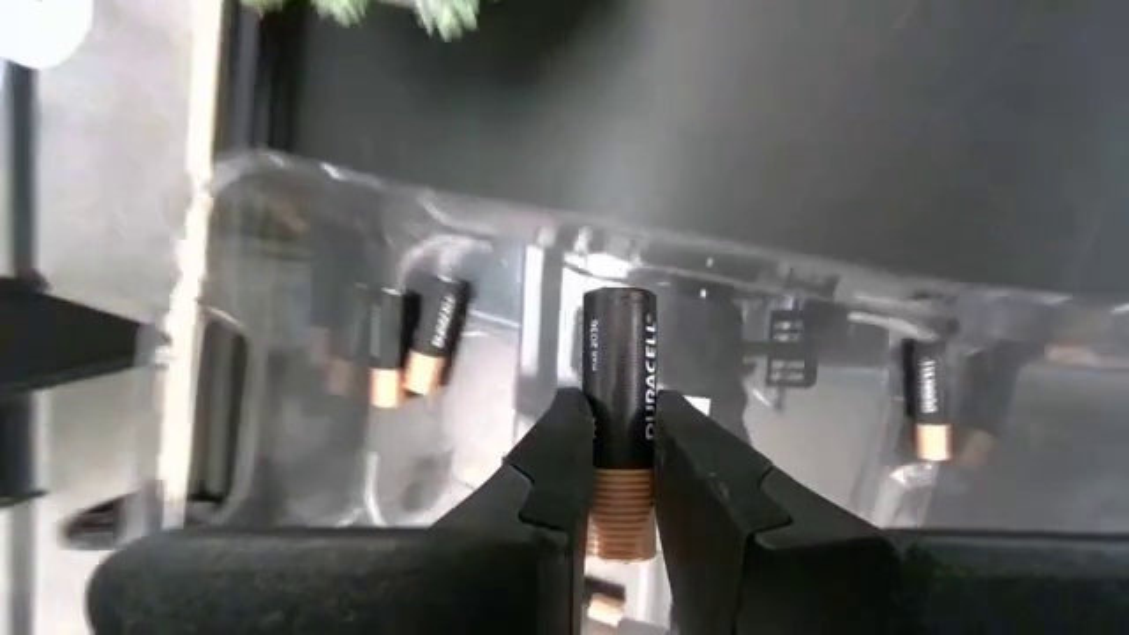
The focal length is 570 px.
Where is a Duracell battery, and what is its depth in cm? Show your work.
Position in the image: (621, 325)
Endpoints: (619, 288), (619, 560)
Size in the image = 560 − 288 = 272 px
Actual size ≈ 4.8 cm
Depth = focal length × actual size ÷ size in the image = 570 × 4.8 ÷ 272 = 10.1 cm
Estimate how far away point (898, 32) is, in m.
0.22
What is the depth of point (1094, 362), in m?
0.21
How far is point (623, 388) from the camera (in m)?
0.10
